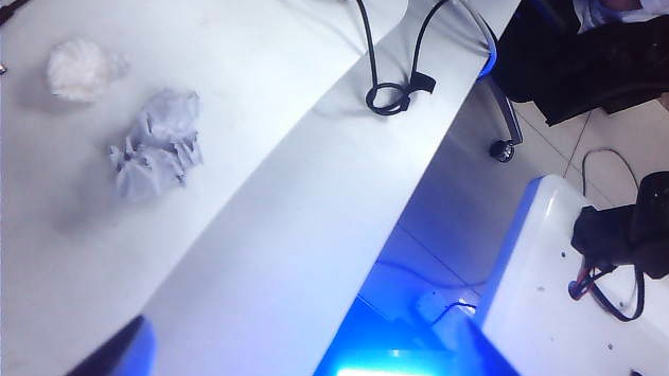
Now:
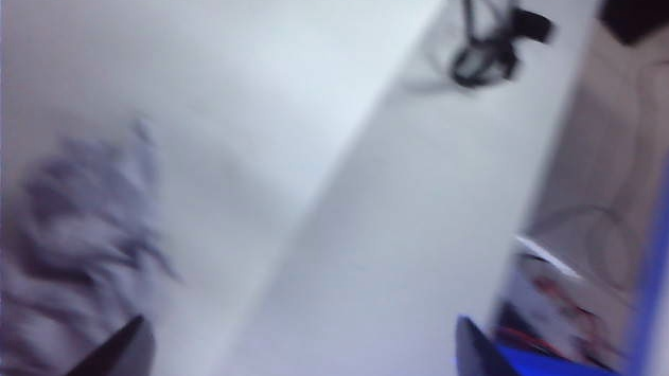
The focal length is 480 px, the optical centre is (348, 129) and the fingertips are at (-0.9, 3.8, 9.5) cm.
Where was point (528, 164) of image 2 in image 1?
[417, 169]
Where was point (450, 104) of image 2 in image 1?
[367, 124]
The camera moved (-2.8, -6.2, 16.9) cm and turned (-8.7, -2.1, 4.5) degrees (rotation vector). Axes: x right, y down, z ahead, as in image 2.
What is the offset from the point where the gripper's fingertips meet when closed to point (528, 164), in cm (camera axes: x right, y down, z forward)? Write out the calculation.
In image 1: (417, 169)
Lens distortion: small
With the camera's turn undone = (417, 169) rotated by (8.7, 2.1, -4.5) degrees = (435, 90)
Parallax in x = 435 − 528 = -93 px
Pixels from centre = 435 − 348 = 87 px
Depth = (focal length × move right − pixels from centre × move ahead) / parallax = (480 × (-2.8) − 87 × 16.9) / (-93) = (-1344 − 1470.3) / (-93) = -2814.3 / (-93) = 30.3 cm
Right of the camera = (x − centre x) × depth / focal length = (528 − 348) × 30.3 / 480 = 11.4 cm
Down from the camera = (y − centre y) × depth / focal length = (164 − 129) × 30.3 / 480 = 2.2 cm
From the fingertips = (right, down, depth) − fingertips = (11.4, 2.2, 30.3) − (-0.9, 3.8, 9.5) = (12.3, -1.6, 20.8) cm
Between the fingers? no
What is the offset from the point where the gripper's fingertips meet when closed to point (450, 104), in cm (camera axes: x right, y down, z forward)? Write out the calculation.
In image 1: (367, 124)
Lens distortion: small
With the camera's turn undone = (367, 124) rotated by (8.7, 2.1, -4.5) degrees = (382, 48)
Parallax in x = 382 − 450 = -68 px
Pixels from centre = 382 − 348 = 34 px
Depth = (focal length × move right − pixels from centre × move ahead) / parallax = (480 × (-2.8) − 34 × 16.9) / (-68) = (-1344 − 574.6) / (-68) = -1918.6 / (-68) = 28.2 cm
Right of the camera = (x − centre x) × depth / focal length = (450 − 348) × 28.2 / 480 = 6.0 cm
Down from the camera = (y − centre y) × depth / focal length = (104 − 129) × 28.2 / 480 = -1.5 cm
From the fingertips = (right, down, depth) − fingertips = (6.0, -1.5, 28.2) − (-0.9, 3.8, 9.5) = (6.9, -5.3, 18.7) cm
Between the fingers? no
